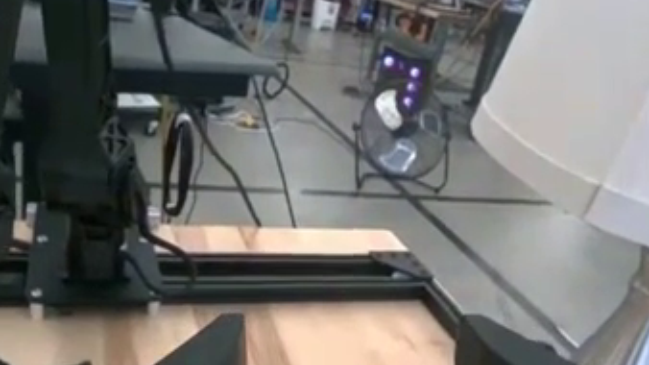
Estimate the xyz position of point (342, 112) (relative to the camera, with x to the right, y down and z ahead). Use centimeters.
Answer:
(11.8, -47.3, 433.0)

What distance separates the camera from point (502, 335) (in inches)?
3.76

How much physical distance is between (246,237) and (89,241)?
0.745 ft

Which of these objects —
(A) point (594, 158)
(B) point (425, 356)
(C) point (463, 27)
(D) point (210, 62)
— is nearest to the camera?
(A) point (594, 158)

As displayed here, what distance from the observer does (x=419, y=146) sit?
135.80 inches

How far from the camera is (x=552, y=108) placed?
0.896ft

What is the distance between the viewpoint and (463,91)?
14.806 ft

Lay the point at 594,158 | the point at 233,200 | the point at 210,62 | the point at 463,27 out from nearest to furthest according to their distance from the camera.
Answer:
the point at 594,158 → the point at 210,62 → the point at 233,200 → the point at 463,27

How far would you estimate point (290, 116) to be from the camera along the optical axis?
418.7 cm

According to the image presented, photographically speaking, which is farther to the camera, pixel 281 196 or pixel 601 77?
pixel 281 196

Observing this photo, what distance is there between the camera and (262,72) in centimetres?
108.3

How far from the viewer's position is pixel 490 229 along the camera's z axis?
3159mm

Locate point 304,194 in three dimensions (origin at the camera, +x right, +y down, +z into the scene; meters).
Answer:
(-0.103, 0.064, 3.055)

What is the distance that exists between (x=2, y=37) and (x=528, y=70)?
283 millimetres

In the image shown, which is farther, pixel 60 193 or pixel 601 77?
pixel 60 193

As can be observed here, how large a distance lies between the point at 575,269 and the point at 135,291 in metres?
2.717

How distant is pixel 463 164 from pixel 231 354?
4.096 metres

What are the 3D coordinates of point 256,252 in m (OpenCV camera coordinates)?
(-0.079, 0.080, 0.707)

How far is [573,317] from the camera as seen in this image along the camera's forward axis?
8.227ft

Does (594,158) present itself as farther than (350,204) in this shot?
No

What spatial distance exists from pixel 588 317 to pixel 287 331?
88.77 inches

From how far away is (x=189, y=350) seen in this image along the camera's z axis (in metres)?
0.086

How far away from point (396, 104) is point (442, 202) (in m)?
0.599
